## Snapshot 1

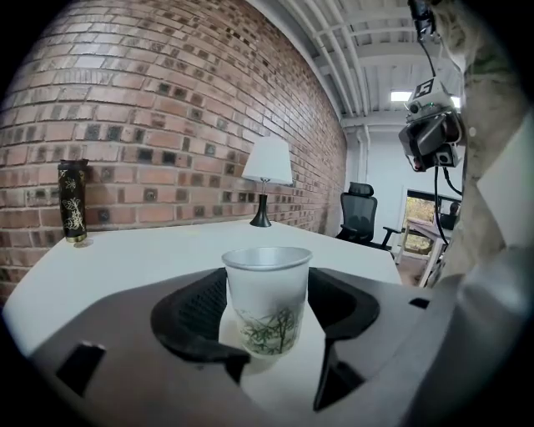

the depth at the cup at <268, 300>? approximately 65 millimeters
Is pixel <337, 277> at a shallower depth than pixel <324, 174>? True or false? true
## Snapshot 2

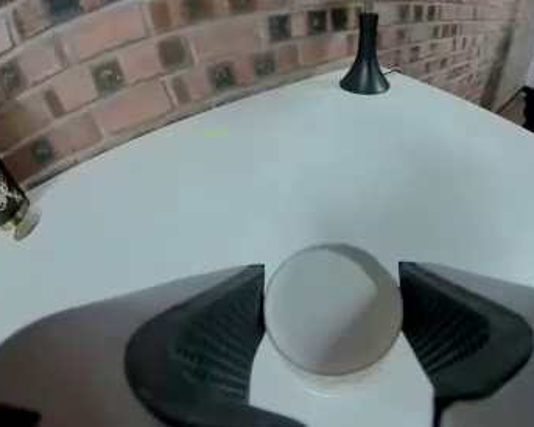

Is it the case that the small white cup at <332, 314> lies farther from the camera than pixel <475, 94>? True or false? false
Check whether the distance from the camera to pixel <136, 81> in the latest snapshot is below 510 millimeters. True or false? true
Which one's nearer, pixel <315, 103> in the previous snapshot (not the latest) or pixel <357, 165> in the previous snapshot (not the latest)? pixel <315, 103> in the previous snapshot (not the latest)
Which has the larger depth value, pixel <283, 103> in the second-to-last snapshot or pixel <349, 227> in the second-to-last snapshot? pixel <349, 227> in the second-to-last snapshot
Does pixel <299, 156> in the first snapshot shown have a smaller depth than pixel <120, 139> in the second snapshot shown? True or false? false
